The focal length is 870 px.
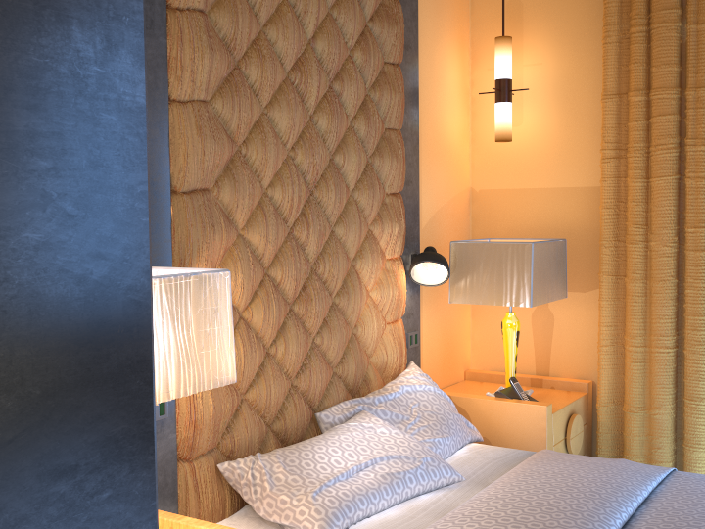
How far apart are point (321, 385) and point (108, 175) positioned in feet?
8.21

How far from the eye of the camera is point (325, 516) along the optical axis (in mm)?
2734

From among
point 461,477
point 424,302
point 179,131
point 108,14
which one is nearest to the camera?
point 108,14

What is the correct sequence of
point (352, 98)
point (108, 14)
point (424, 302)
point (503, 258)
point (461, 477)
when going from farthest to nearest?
point (424, 302), point (503, 258), point (352, 98), point (461, 477), point (108, 14)

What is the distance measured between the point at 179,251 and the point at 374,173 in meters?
1.23

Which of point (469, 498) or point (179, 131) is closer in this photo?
point (179, 131)

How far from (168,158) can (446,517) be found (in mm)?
1467

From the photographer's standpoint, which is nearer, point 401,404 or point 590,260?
point 401,404

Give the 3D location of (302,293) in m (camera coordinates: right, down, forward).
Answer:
(-0.20, 0.11, 3.37)

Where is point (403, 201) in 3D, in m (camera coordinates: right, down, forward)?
(0.24, -0.30, 4.08)

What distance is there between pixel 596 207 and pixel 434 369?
118 cm

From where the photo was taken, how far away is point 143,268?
1075mm

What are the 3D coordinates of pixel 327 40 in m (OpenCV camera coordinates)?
(-0.10, -0.89, 3.45)

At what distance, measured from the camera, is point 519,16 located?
4629mm

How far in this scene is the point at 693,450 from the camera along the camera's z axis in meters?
4.05

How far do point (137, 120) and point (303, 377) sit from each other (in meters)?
2.39

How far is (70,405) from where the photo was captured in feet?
3.23

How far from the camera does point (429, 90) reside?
4.39 m

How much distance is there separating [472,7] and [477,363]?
6.47 ft

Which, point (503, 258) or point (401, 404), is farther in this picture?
point (503, 258)

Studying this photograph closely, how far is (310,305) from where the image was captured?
3383 mm

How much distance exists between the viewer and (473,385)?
4.66 metres

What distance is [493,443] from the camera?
4085mm
